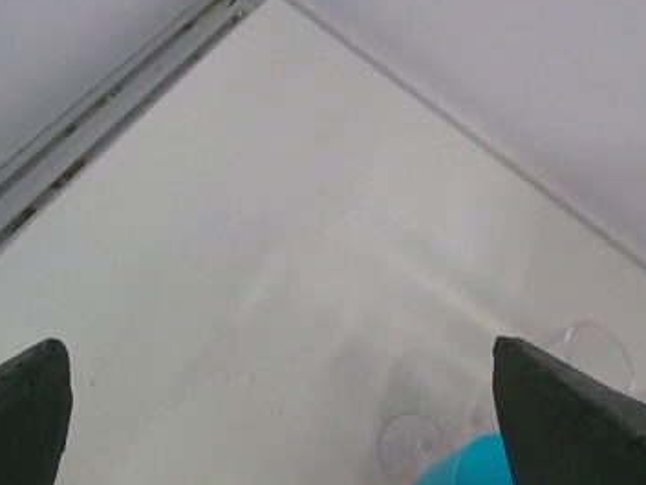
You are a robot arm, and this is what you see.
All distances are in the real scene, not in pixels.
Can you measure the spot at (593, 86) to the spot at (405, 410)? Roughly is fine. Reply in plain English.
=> My estimate is 42 cm.
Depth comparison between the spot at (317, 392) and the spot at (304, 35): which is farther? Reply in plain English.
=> It would be the spot at (304, 35).
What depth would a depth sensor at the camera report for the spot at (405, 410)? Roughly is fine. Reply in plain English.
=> It's about 61 cm away.
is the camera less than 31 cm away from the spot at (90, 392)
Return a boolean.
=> false
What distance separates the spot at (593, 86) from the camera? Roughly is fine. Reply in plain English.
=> Approximately 79 cm.
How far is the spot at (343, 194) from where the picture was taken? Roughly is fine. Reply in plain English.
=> The depth is 72 cm.
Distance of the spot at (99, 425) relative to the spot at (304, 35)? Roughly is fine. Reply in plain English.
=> Approximately 51 cm.
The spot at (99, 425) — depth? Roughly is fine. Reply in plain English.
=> The camera is 49 cm from the spot at (99, 425).
